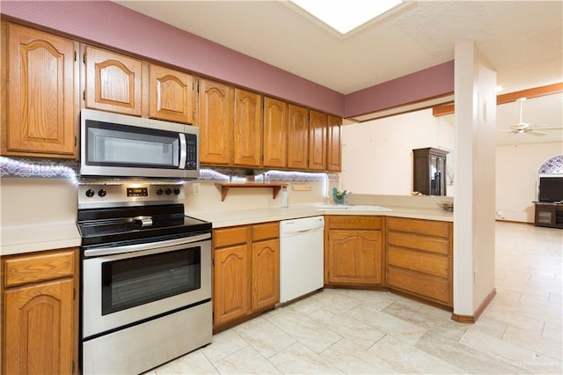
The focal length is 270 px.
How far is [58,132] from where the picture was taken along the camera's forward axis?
5.63ft

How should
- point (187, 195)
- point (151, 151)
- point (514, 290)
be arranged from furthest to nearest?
point (514, 290) > point (187, 195) > point (151, 151)

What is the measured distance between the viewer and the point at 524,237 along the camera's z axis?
6.01 metres

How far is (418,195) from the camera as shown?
3.40m

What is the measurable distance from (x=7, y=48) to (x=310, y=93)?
8.38 ft

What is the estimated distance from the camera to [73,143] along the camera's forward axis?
5.80ft

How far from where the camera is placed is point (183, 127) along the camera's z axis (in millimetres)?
2158

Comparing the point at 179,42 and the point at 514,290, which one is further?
the point at 514,290

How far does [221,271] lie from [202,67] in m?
1.72

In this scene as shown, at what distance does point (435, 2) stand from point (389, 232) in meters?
2.07

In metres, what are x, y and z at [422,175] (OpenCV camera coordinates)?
(2.80, -0.24, 5.30)

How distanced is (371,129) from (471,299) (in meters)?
3.05

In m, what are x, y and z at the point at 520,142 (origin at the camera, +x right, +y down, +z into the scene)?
(7.00, -1.33, 7.82)

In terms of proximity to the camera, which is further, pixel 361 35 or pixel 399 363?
pixel 361 35

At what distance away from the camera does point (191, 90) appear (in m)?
2.26

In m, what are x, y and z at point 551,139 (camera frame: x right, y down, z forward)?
(7.29, -1.30, 7.23)

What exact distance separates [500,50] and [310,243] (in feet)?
8.35

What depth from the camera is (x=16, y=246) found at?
1334 millimetres

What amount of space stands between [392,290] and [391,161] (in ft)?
9.43

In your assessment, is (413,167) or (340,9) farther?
(413,167)

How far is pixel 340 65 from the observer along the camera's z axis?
109 inches

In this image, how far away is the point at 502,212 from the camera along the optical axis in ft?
27.7

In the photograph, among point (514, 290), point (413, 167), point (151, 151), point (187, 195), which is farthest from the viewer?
point (413, 167)
